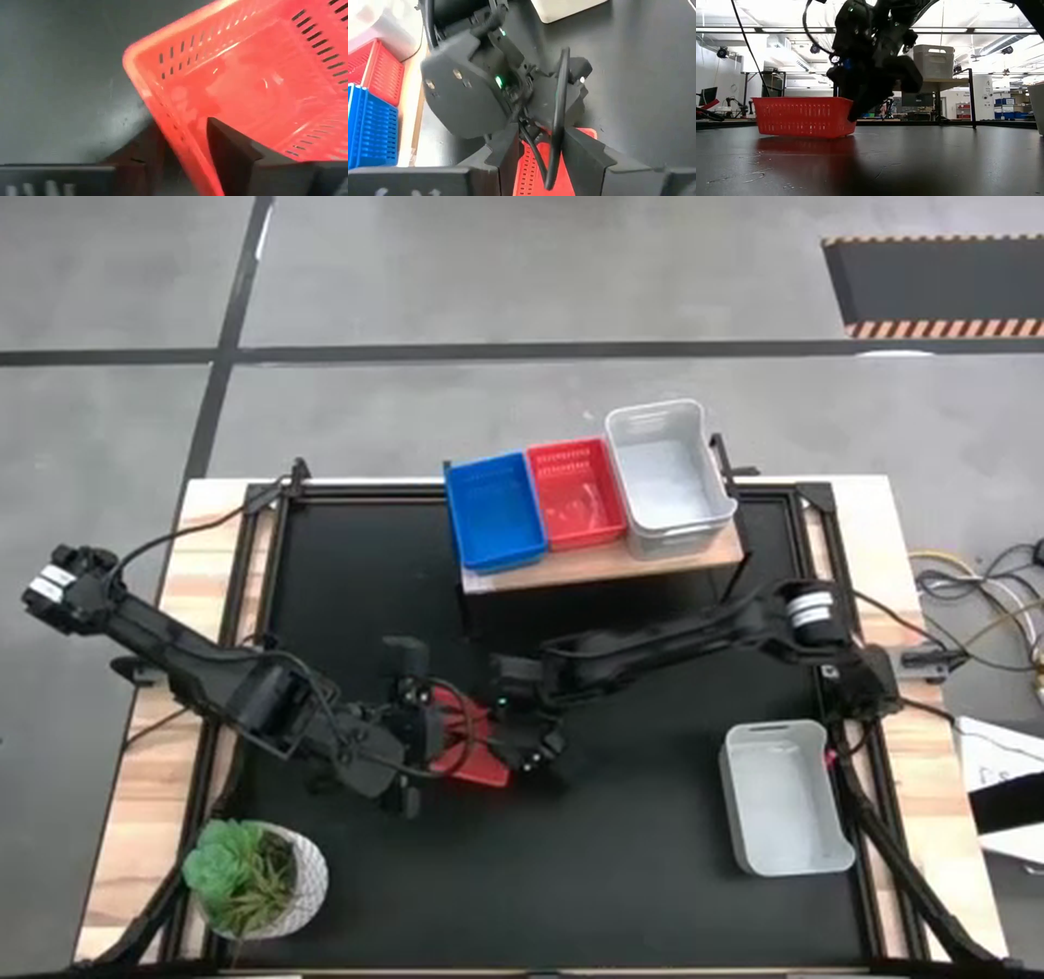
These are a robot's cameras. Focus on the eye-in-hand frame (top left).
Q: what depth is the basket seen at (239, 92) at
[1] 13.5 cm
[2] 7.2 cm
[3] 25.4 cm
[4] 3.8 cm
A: 1
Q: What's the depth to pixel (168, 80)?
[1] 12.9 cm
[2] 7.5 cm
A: 1
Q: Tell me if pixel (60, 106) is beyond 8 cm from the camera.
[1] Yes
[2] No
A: 1
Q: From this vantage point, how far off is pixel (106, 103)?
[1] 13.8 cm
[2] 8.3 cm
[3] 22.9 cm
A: 1
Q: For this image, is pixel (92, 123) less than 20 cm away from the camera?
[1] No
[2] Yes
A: 2
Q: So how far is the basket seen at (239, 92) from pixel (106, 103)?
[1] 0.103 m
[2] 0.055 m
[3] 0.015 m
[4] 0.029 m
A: 1
